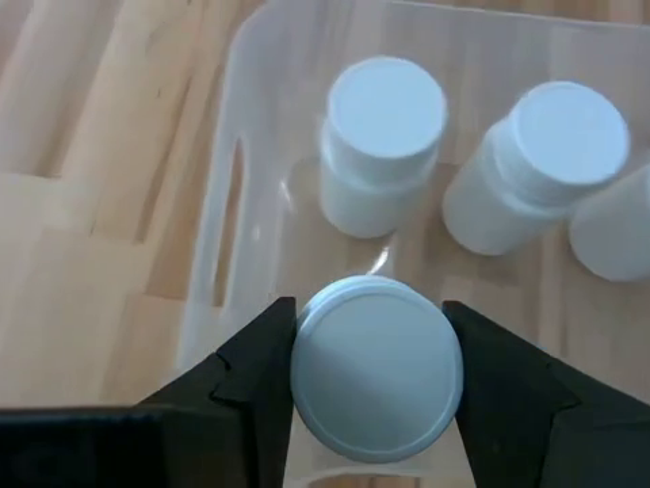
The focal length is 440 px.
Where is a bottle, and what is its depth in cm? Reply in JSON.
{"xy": [551, 153], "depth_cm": 14.1}
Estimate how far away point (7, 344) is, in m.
0.20
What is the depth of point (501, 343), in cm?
8.0
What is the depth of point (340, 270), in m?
0.21
